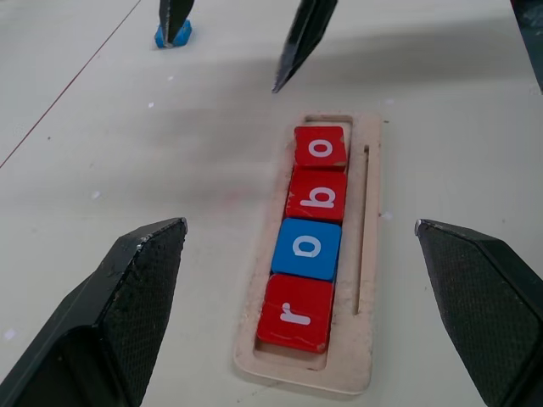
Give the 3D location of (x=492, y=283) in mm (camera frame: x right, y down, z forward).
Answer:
(46, 16, 69)

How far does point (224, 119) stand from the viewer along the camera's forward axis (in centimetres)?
24.3

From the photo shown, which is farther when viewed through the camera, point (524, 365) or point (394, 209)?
point (394, 209)

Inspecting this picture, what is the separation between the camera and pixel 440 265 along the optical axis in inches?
3.55

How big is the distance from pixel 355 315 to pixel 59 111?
276mm

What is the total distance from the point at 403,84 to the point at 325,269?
6.22 inches

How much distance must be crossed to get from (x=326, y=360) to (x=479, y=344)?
0.270ft

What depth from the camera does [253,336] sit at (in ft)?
0.500

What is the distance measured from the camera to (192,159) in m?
0.224

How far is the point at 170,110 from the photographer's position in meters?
0.256

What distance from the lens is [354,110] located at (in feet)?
0.757

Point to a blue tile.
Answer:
(183, 32)

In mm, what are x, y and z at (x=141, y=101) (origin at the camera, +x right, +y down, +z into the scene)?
(-103, -83, 267)

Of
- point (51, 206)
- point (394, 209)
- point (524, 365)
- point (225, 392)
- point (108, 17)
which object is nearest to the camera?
point (524, 365)

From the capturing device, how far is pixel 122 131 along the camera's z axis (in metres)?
0.249

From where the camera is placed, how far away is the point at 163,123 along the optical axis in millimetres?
248

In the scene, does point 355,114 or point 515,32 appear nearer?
point 355,114
